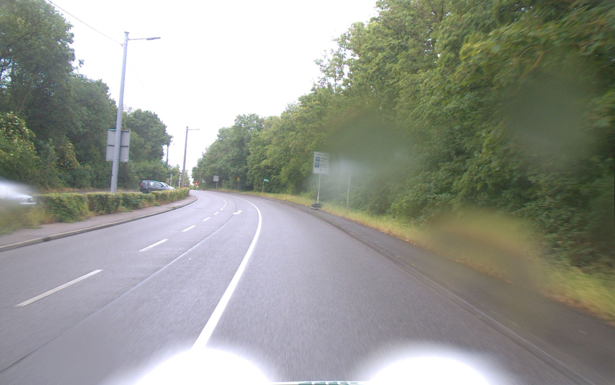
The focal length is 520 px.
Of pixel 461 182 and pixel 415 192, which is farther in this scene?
pixel 415 192

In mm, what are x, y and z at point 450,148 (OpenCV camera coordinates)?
(5349, -1519, 20109)

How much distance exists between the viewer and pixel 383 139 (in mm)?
29770

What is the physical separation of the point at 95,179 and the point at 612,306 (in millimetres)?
72754

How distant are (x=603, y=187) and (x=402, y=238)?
24.0 feet

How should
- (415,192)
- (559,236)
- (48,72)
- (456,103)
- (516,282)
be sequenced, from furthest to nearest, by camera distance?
1. (48,72)
2. (415,192)
3. (456,103)
4. (559,236)
5. (516,282)

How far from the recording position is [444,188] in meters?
19.8

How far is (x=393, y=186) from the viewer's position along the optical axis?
29.7m

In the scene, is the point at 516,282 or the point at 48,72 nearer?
the point at 516,282

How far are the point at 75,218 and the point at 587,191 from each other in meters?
17.6

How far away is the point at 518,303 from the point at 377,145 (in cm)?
2155

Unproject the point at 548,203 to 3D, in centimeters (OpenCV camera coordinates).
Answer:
(589, 34, 1289)

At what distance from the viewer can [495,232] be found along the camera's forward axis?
1663 centimetres

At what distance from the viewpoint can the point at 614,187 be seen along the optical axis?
9862mm

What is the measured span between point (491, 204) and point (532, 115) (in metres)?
9.91

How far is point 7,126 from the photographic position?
44618mm

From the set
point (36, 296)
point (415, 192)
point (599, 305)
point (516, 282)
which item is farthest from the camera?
point (415, 192)

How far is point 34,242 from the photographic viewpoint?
535 inches

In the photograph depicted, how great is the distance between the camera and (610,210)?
9.73 meters

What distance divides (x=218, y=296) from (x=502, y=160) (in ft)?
30.3

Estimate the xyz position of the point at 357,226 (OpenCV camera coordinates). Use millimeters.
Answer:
(1897, 1453, 21560)

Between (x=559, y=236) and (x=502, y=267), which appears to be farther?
(x=559, y=236)

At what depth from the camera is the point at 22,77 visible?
48252 millimetres
